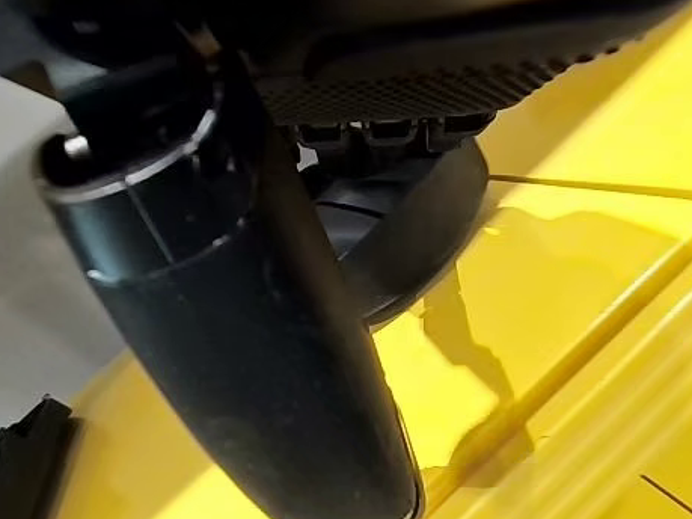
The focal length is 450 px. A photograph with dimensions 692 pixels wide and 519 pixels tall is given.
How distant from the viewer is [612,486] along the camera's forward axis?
0.415 feet

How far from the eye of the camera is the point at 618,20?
0.180ft

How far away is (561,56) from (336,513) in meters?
0.077

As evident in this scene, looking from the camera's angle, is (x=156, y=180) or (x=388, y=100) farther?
(x=388, y=100)

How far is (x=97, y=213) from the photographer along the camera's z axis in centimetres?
5.1

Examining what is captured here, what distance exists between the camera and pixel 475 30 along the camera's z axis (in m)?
0.054

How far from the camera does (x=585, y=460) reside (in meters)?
0.122

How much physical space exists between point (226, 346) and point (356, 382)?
21mm

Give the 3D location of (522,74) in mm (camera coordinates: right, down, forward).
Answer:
(24, -25, 65)

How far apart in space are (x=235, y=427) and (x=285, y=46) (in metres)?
0.051

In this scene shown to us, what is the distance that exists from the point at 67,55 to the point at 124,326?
0.105 feet

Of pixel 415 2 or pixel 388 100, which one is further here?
pixel 388 100

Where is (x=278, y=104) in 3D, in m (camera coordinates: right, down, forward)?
(-0.010, -0.023, 0.069)

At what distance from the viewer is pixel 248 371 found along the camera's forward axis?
6.0 centimetres

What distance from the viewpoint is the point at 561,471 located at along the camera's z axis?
0.394 feet

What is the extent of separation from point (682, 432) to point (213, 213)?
147mm

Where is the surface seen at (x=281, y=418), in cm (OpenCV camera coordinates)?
(-0.9, 2.3, 6.4)

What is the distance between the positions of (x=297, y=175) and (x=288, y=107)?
1.4cm

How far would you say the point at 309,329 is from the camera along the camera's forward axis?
61mm

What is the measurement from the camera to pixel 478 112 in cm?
7.8
